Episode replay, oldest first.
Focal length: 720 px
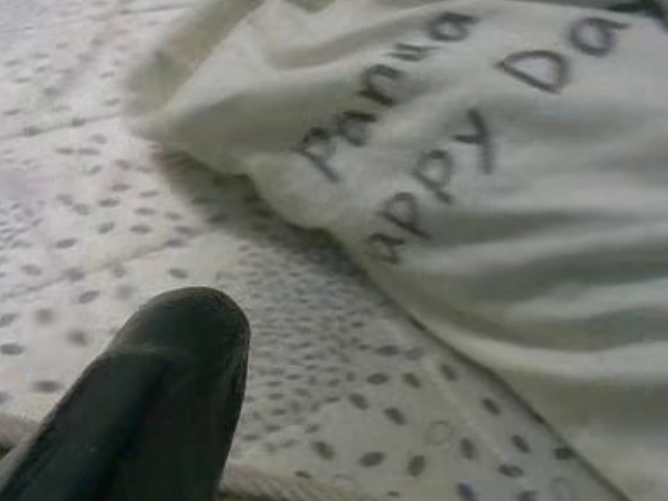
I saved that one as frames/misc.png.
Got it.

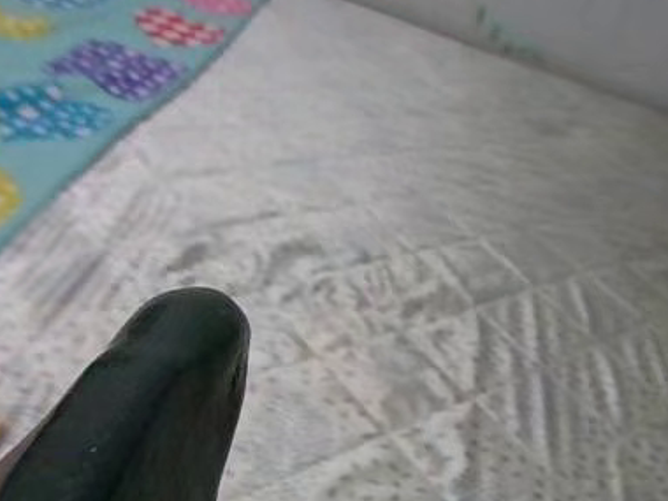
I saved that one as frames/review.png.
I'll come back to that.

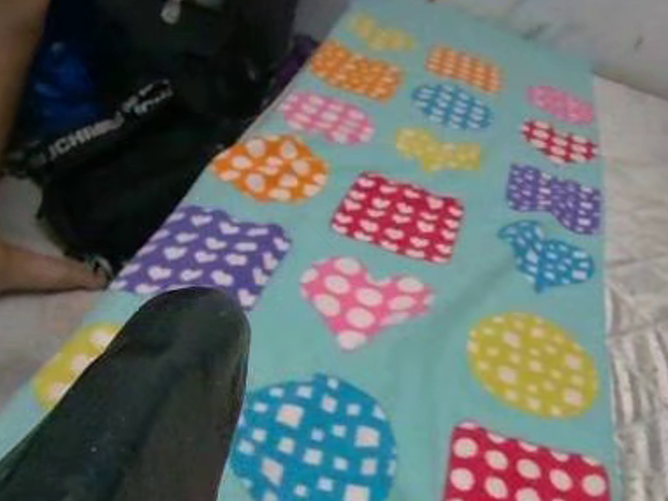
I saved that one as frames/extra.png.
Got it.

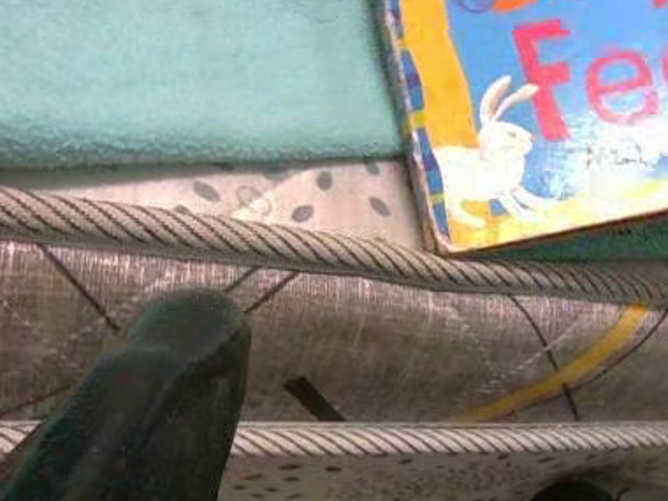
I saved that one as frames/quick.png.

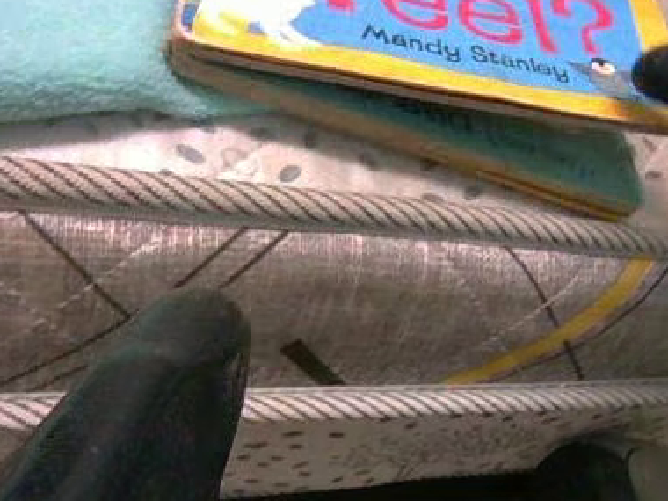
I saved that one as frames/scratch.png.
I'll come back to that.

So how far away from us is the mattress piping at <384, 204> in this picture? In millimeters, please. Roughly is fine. 212
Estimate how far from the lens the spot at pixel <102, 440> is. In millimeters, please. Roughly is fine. 67
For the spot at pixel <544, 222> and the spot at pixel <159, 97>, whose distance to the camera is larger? spot at pixel <544, 222>
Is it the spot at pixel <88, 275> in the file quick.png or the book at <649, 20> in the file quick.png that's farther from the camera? book at <649, 20> in the file quick.png
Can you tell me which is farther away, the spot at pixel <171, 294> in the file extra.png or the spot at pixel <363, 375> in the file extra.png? spot at pixel <363, 375> in the file extra.png
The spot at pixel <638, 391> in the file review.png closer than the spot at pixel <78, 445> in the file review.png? no
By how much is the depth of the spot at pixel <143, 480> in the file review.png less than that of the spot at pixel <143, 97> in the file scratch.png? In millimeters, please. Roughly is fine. 131
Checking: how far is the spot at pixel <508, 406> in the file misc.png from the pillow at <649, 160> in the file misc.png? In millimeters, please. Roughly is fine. 111
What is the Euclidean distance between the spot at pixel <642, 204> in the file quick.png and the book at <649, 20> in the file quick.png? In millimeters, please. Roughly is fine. 64
